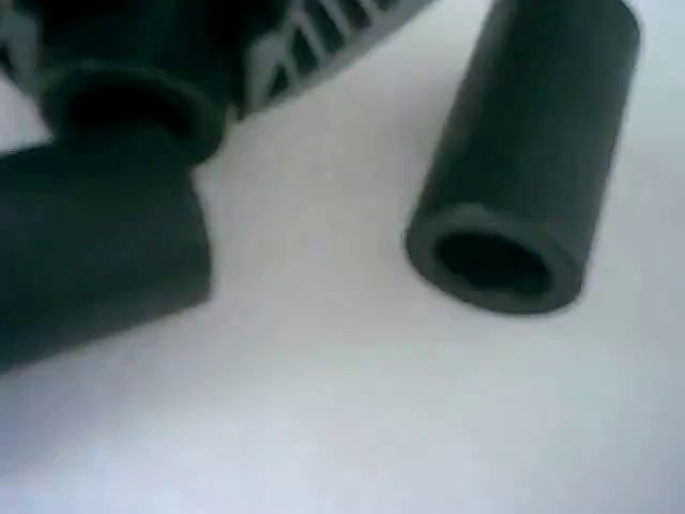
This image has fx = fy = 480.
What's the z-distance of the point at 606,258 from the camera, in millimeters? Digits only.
128
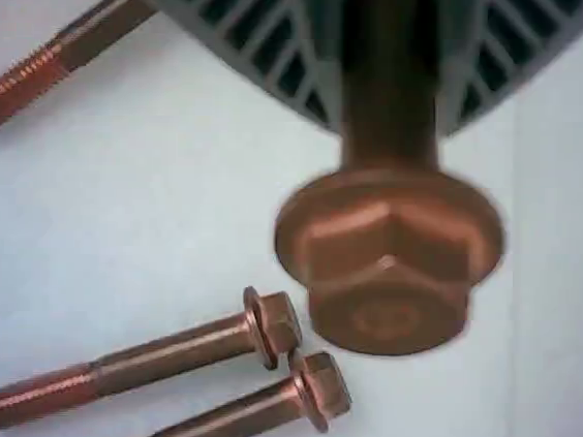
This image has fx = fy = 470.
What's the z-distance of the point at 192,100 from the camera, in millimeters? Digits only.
271
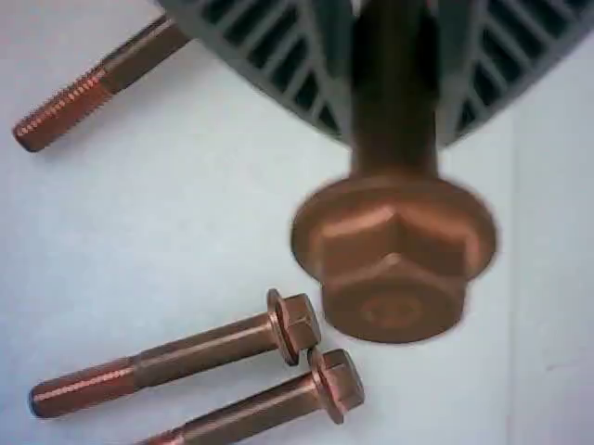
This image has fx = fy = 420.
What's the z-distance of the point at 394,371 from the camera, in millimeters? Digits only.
266
